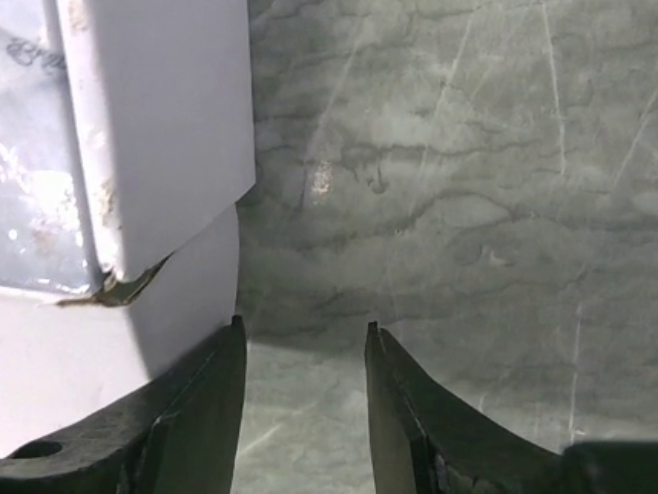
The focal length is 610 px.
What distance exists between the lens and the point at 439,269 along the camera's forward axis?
148 millimetres

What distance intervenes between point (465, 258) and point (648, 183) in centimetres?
4.2

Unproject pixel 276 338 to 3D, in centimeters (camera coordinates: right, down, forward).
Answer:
(-1.5, 2.5, 16.8)

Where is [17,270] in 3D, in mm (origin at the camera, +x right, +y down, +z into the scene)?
(-53, 4, 101)

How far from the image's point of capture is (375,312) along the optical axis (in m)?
0.157

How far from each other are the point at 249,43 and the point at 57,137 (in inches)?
2.39

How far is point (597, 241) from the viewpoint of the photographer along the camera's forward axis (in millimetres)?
135

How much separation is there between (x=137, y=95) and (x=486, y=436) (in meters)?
0.072

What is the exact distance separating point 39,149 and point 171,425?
0.046 metres

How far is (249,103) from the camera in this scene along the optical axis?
0.141 m

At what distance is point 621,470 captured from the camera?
1.29 inches

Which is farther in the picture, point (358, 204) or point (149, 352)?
point (358, 204)

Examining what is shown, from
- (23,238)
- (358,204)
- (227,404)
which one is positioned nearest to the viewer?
(23,238)

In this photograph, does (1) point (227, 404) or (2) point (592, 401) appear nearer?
(1) point (227, 404)

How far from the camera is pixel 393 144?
0.139 meters

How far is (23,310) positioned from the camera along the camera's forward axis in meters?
0.105

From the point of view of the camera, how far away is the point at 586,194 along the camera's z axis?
0.434ft

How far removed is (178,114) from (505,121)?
0.069 meters

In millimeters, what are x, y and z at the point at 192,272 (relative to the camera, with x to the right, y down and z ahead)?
(-28, 5, 125)

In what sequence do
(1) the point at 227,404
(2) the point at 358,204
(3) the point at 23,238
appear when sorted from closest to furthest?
1. (3) the point at 23,238
2. (1) the point at 227,404
3. (2) the point at 358,204

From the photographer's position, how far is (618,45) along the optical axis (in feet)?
0.394

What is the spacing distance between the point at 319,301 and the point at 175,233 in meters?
0.057

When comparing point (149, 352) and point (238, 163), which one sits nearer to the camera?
point (149, 352)
